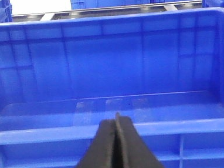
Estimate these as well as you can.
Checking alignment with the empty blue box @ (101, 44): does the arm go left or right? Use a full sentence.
Compared with the jaws, the empty blue box @ (101, 44) is off to the left.
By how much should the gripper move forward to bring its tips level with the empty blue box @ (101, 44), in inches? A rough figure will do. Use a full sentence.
Measured along the approach axis, the fingertips are short of the empty blue box @ (101, 44) by 16 inches.
